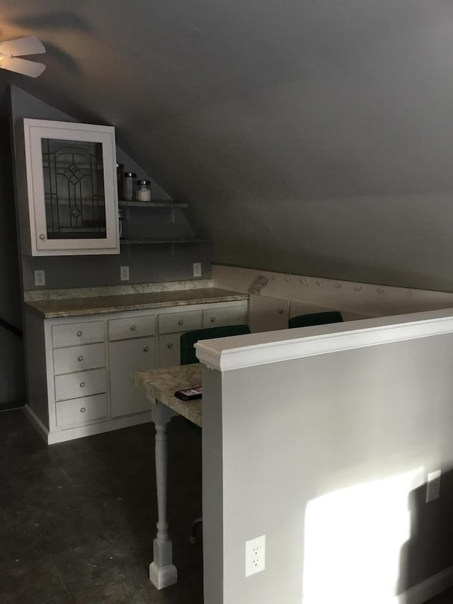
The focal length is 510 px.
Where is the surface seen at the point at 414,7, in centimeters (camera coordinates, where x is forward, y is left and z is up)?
(147, -54, 84)

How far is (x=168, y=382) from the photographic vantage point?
6.32ft

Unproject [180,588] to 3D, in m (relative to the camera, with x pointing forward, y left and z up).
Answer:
(2.06, 0.19, -1.15)

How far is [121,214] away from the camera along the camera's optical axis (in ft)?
12.5

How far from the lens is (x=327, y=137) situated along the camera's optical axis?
2.24 m

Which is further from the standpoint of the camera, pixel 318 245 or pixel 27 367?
pixel 27 367

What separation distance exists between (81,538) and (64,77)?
8.19 feet

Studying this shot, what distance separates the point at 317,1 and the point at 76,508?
2478mm

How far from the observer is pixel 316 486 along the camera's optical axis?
1660 mm

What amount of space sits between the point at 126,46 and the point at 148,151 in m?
1.25

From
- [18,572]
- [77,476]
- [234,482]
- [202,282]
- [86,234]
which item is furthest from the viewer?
[202,282]

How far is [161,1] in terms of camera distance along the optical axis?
1875mm

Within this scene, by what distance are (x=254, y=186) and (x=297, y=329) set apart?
157cm

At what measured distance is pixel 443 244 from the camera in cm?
233

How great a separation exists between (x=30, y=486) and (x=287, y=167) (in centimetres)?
222

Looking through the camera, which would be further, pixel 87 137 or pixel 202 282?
pixel 202 282

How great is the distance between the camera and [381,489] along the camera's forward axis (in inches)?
72.4

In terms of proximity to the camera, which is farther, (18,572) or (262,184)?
(262,184)

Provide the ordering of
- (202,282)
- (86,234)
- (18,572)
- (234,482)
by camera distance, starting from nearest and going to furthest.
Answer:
(234,482), (18,572), (86,234), (202,282)

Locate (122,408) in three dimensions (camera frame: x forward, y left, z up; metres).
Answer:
(3.58, 0.73, -0.75)

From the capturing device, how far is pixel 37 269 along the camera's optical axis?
3635 millimetres

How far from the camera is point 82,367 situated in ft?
11.1

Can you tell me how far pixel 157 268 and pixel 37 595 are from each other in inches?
103
